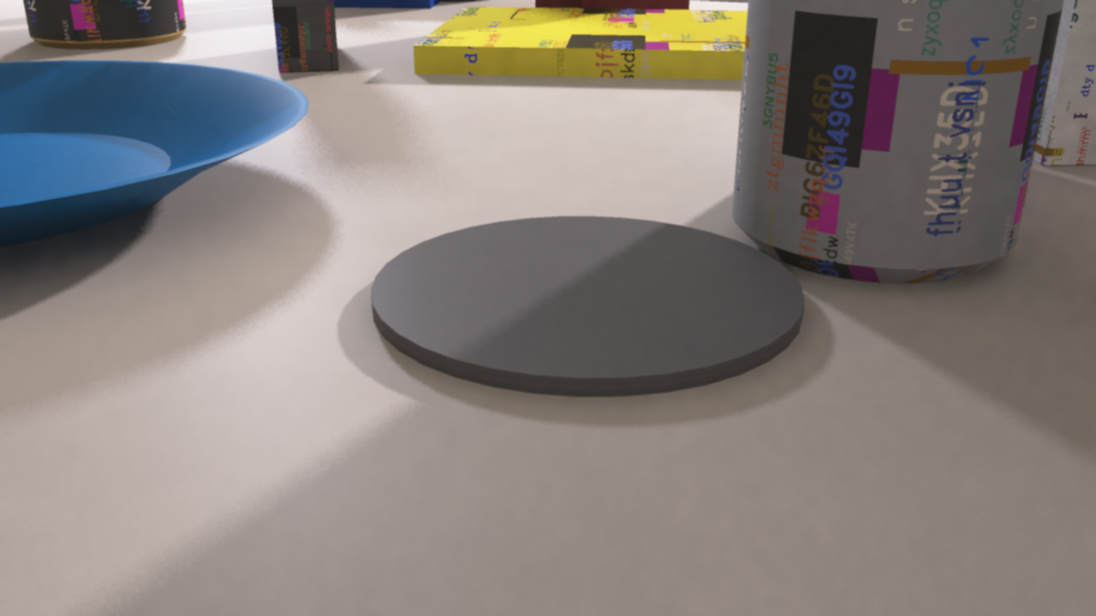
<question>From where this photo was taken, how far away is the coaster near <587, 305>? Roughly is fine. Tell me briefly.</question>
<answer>22 centimetres, roughly.</answer>
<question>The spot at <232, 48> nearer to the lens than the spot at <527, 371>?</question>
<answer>no</answer>
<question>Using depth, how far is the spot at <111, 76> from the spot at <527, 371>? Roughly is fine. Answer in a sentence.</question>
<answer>The distance is about 28 centimetres.</answer>
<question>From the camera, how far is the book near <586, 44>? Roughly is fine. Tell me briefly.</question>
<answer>50 centimetres from the camera.</answer>
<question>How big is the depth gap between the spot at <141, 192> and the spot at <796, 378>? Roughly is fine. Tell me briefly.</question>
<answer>Around 7 centimetres deeper.</answer>
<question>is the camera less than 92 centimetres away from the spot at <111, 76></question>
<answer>yes</answer>
